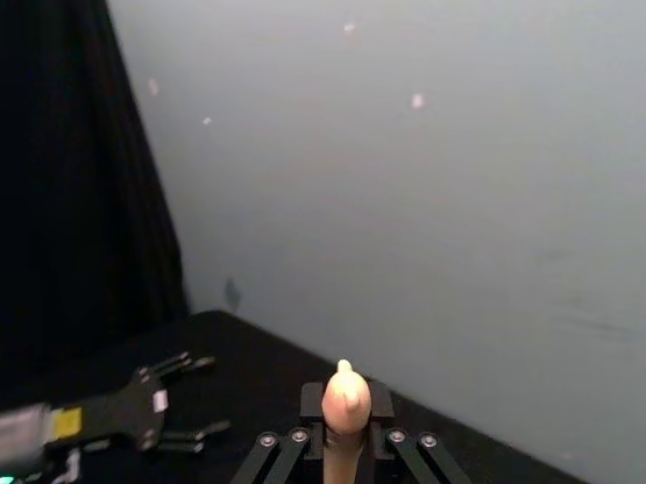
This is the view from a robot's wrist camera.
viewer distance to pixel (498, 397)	473 millimetres
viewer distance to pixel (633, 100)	316 millimetres
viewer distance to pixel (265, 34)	588 millimetres
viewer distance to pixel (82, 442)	372 millimetres
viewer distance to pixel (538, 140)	372 millimetres
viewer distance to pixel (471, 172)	425 millimetres
